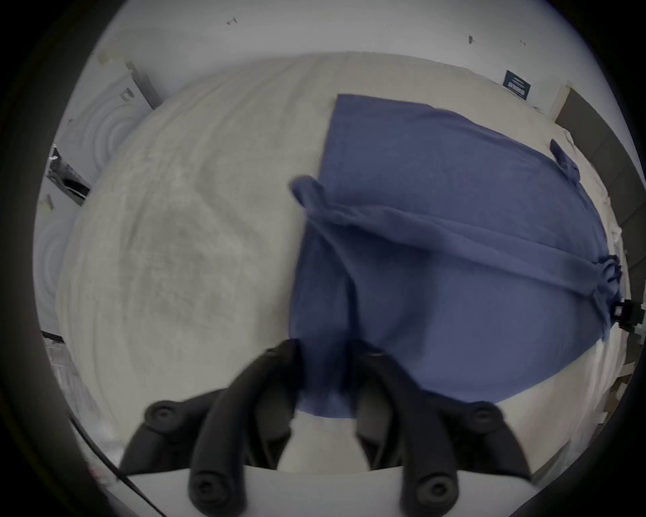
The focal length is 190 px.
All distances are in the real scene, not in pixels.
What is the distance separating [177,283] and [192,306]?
2.9cm

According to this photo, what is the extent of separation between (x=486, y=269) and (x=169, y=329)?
0.268 meters

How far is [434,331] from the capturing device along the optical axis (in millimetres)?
106

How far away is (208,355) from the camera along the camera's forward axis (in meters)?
0.114

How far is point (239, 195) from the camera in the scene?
15.8cm

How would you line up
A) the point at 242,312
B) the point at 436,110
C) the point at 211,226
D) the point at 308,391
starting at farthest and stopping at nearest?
the point at 436,110 → the point at 211,226 → the point at 242,312 → the point at 308,391

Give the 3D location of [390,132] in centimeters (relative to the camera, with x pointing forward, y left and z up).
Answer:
(17.1, -7.3, 13.8)

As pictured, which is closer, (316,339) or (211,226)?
(316,339)

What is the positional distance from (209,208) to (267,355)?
0.476ft

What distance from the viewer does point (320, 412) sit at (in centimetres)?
9.7

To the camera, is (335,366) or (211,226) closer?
(335,366)

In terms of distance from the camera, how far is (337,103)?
0.201 metres

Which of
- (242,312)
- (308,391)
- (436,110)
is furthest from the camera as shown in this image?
(436,110)

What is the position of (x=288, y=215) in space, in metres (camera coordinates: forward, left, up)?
(0.145, 0.027, 0.034)

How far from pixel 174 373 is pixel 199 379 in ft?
0.099

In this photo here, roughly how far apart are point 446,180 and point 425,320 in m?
0.128

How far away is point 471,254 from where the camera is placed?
116mm

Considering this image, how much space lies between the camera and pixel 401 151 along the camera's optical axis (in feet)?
0.524

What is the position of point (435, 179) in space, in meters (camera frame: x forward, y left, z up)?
(0.146, -0.103, 0.073)

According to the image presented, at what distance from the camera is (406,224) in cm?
12.3

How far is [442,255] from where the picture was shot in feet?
0.399

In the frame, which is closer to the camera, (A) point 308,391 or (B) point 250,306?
(A) point 308,391

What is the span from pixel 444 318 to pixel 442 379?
0.043 m
